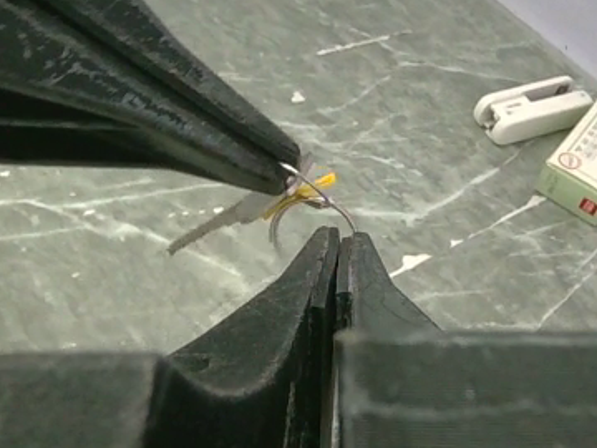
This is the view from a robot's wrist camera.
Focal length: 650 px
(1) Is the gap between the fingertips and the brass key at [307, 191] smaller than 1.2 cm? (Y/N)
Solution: N
